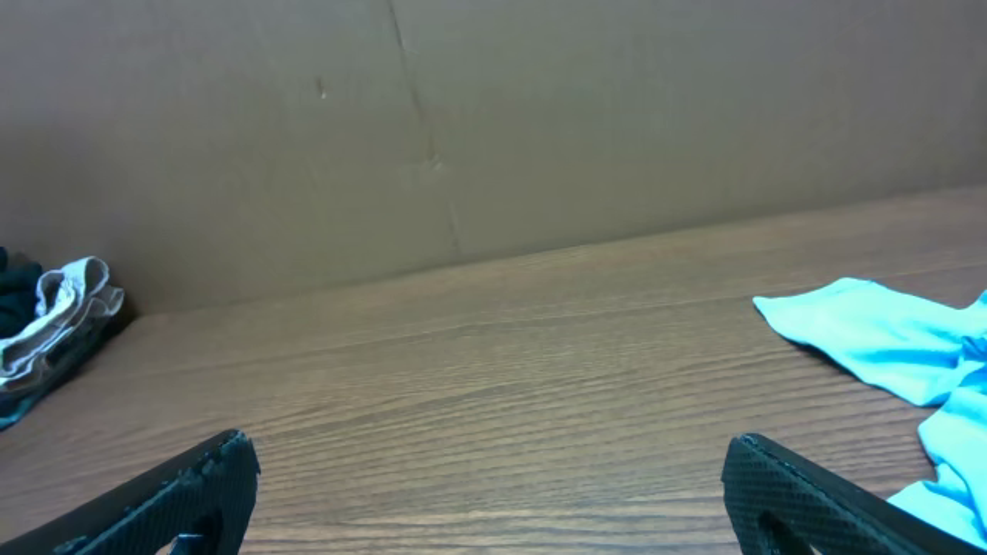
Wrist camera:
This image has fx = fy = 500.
Input: How far away from the viewer does the blue cloth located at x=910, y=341 sit?
Output: 0.340 metres
Input: How far do I need to slide sideways to line up with the blue cloth?
Output: right: 0.288 metres
